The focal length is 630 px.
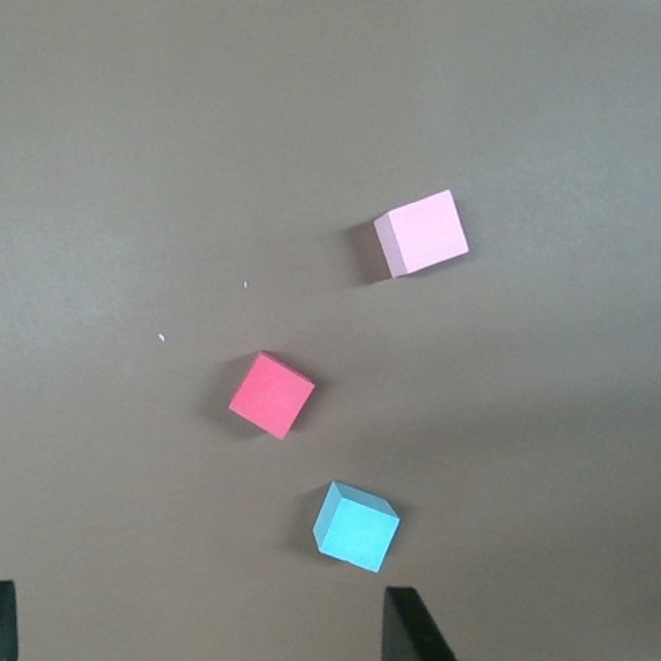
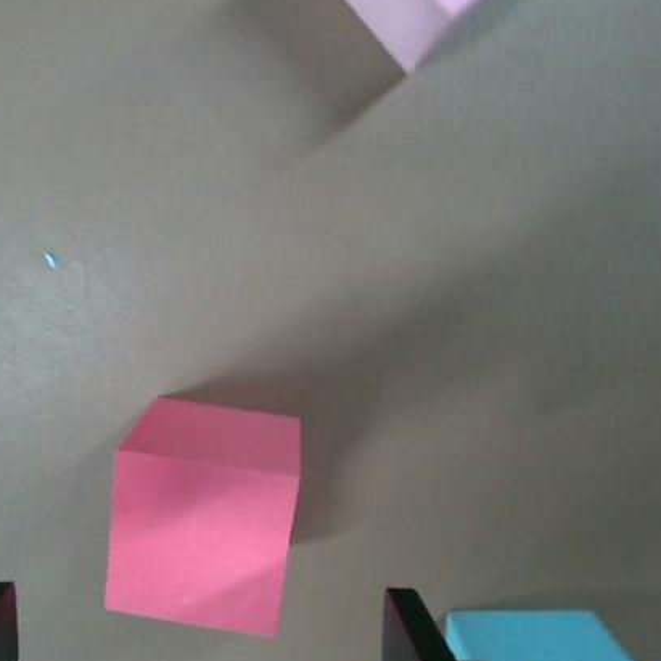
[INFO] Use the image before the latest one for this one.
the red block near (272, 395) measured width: 6 centimeters
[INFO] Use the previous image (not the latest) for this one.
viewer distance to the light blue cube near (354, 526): 61 centimeters
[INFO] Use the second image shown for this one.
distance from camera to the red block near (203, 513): 20 centimeters
